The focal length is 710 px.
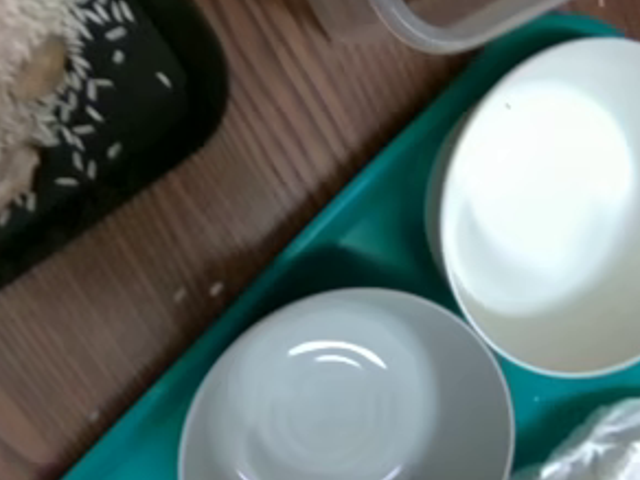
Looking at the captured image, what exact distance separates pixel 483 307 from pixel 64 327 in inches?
6.24

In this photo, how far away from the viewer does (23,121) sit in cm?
24.2

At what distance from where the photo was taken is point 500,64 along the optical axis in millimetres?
271

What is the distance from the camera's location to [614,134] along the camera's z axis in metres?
0.285

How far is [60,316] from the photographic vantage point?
26.0 centimetres

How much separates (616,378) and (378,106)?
6.51 inches

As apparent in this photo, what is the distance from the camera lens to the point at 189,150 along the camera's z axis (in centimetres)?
22.9

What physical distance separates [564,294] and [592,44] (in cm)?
10.6

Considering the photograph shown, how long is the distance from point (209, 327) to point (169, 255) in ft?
0.100

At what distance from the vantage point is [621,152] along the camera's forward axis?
288 millimetres

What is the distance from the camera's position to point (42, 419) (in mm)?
264

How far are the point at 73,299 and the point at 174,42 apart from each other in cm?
9.7

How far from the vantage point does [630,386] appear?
319 millimetres

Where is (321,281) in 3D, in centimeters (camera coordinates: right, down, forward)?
(0.1, 1.6, 27.5)

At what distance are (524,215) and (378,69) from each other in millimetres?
84

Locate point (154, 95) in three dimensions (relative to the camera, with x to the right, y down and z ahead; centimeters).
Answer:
(-5.7, -5.0, 25.3)

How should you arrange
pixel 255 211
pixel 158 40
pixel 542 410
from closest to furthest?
pixel 158 40 → pixel 255 211 → pixel 542 410

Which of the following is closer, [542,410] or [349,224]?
[349,224]

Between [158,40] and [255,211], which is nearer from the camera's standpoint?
[158,40]

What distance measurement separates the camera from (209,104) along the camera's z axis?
240mm

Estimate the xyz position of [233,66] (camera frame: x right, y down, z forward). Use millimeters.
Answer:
(-31, -61, 261)

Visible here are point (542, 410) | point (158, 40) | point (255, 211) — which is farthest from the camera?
point (542, 410)
